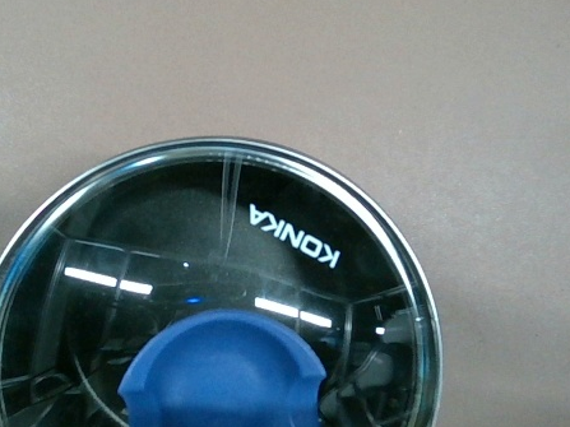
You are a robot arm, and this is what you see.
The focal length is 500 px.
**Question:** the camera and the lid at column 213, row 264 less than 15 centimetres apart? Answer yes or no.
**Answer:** no

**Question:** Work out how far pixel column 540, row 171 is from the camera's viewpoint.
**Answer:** 29.4 centimetres from the camera.

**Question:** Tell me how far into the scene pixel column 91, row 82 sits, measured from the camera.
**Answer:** Pixel column 91, row 82 sits about 25.0 centimetres away.

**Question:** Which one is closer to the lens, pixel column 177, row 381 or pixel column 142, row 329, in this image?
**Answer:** Pixel column 177, row 381, by the look of it.

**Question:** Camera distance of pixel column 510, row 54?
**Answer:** It's about 29.1 centimetres away.

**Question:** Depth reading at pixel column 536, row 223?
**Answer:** Somewhere near 29.3 centimetres.

